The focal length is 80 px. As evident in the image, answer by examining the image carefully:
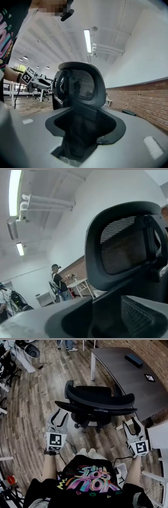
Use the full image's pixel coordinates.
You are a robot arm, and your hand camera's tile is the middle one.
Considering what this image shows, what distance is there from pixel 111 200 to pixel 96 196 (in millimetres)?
416

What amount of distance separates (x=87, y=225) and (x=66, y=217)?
102.7 cm

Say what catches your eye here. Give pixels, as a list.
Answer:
- mesh backrest [130, 250]

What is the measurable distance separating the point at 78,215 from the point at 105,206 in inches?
34.54

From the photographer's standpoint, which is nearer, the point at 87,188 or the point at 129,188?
the point at 129,188

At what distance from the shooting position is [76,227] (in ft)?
7.335

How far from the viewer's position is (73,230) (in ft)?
7.754

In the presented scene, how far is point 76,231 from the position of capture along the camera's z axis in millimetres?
2268

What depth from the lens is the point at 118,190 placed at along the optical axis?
1.101 meters

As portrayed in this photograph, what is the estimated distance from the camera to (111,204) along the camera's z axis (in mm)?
1270

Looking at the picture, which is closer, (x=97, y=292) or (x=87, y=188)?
(x=97, y=292)

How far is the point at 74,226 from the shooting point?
2294 mm

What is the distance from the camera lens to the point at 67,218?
244.8 cm

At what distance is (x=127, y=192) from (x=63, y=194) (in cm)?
166.7

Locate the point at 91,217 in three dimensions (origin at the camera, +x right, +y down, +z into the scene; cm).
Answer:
(14.3, -83.2, 173.5)

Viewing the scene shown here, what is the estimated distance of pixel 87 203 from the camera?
5.591 feet

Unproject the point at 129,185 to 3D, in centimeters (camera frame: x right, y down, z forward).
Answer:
(67.1, -116.4, 92.4)
